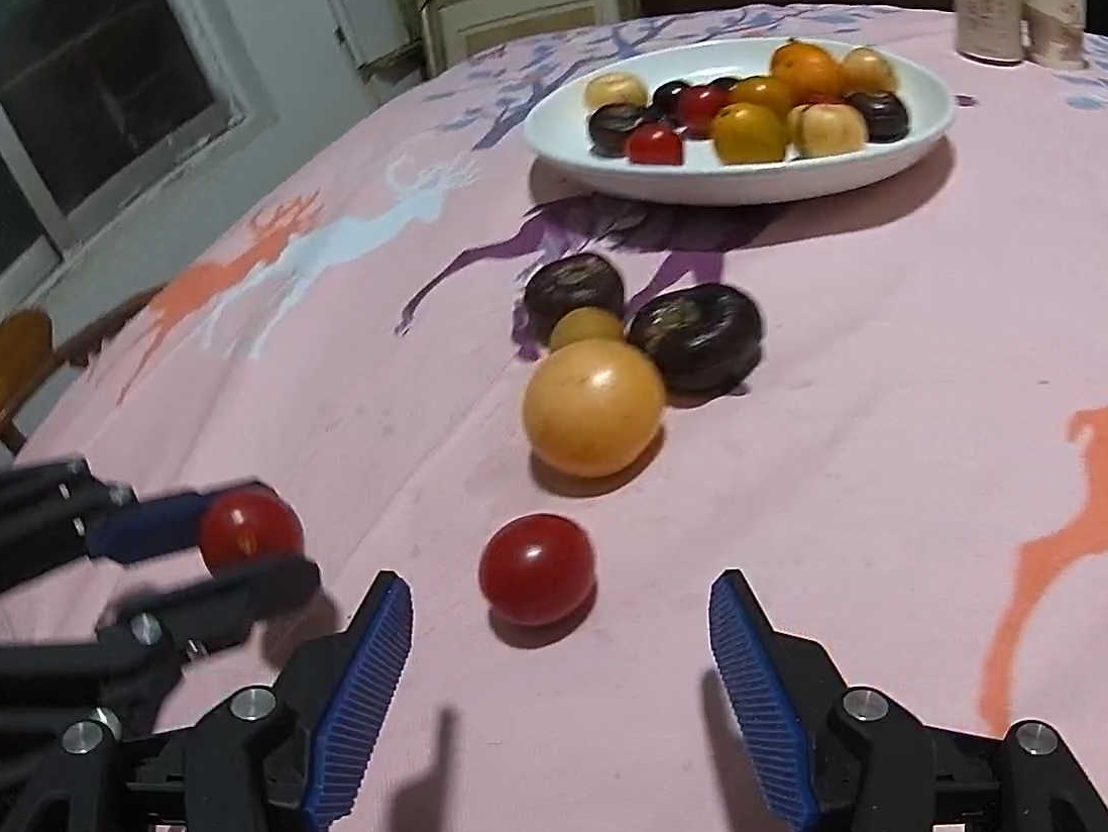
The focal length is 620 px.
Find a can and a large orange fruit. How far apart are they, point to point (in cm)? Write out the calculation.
Can: pixel (989, 9), depth: about 33.6 cm
Large orange fruit: pixel (593, 407), depth: about 17.8 cm
Difference in the image plane: about 48.3 cm
Depth difference = 33.6 - 17.8 = 15.8 cm
Distance = sqrt(difference in the image plane^2 + depth difference^2) = sqrt(48.3^2 + 15.8^2) = 50.8 cm
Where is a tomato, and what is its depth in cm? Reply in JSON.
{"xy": [249, 532], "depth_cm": 14.4}
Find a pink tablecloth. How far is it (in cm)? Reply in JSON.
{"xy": [912, 445], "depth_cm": 16.7}
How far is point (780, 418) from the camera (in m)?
0.190
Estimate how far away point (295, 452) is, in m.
0.246
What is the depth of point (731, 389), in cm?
20.6
